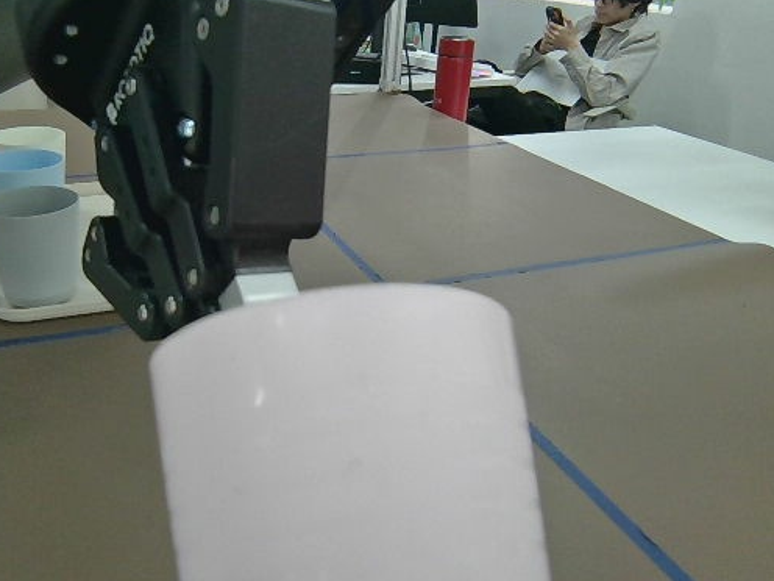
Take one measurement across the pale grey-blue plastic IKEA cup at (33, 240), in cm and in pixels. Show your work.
Actual size ~ 9.8 cm
Endpoints: (26, 188), (43, 304)
Size in pixels = sqrt((43 - 26)**2 + (304 - 188)**2) = 117 px
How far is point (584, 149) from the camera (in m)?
1.484
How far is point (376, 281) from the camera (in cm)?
65.1
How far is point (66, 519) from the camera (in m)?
0.378
